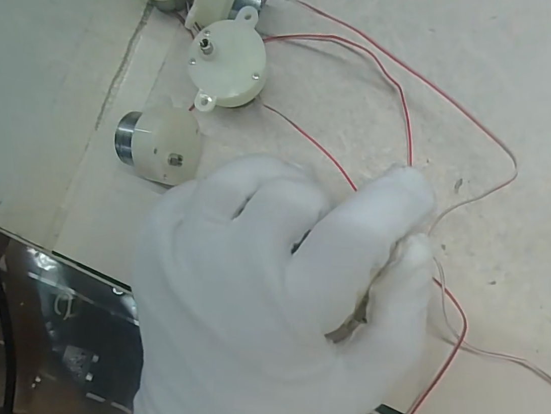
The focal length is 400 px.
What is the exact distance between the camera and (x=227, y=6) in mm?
164

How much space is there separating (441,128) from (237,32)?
0.310 ft

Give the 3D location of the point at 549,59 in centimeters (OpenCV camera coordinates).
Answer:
(11.3, -6.1, 17.5)

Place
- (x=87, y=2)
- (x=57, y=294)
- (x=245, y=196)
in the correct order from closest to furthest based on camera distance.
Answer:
(x=245, y=196) → (x=87, y=2) → (x=57, y=294)

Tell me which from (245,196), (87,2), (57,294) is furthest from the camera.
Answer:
(57,294)

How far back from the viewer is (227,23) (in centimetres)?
16.0

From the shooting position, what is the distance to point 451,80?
0.18 metres

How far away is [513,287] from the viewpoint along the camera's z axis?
0.17 meters

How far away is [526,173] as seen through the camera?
0.17 meters

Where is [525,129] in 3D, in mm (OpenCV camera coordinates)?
(103, -32, 174)

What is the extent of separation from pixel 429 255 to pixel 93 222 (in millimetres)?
144

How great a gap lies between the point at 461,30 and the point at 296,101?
76 millimetres

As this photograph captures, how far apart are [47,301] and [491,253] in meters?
0.52

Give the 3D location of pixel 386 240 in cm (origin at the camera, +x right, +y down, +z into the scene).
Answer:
(3.5, 1.1, 13.2)

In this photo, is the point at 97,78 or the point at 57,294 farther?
the point at 57,294

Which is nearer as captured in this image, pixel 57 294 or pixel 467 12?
pixel 467 12

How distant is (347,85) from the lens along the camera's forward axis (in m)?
0.18

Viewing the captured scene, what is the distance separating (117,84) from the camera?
18.8 centimetres

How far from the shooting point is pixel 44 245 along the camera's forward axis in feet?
0.60

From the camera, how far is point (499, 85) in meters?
0.18

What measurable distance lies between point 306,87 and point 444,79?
0.06 metres

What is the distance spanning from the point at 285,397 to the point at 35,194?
15.0cm
